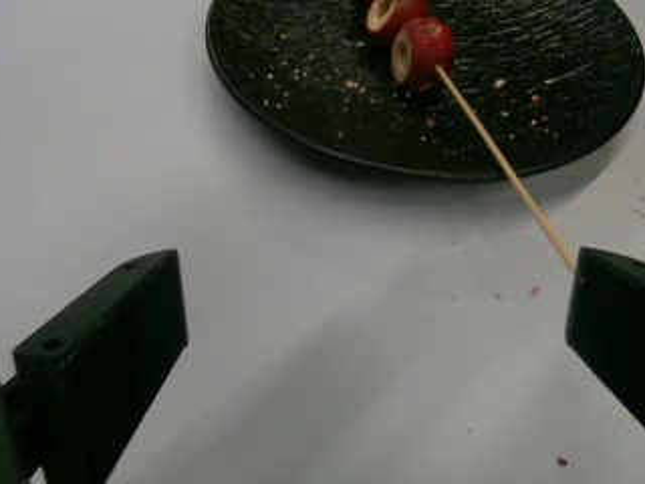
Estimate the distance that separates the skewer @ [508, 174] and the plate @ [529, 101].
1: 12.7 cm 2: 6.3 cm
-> 2
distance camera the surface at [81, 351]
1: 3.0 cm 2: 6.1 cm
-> 2
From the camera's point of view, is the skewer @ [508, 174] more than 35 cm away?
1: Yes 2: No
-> 2
